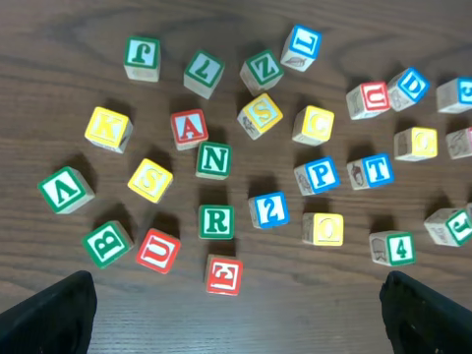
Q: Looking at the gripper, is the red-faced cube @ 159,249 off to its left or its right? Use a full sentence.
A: With the gripper as reference, the red-faced cube @ 159,249 sits to the left.
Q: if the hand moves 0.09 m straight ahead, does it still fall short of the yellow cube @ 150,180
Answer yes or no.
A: Yes
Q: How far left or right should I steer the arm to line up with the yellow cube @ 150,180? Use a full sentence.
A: Measured sideways from the fingers, the position of the yellow cube @ 150,180 is 0.074 m left.
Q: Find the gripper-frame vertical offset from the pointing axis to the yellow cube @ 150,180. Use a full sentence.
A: The TCP, moving up or down in the end effector's frame to center on the yellow cube @ 150,180, needs to go 0.054 m down.
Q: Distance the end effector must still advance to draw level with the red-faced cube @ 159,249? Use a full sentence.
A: Ignoring sideways offset, the red-faced cube @ 159,249 is ahead of the fingertips along the tool axis by 0.150 m.
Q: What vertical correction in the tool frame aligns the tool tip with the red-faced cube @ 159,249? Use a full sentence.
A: The TCP, moving up or down in gripper coordinates to center on the red-faced cube @ 159,249, needs to go 0.105 m down.
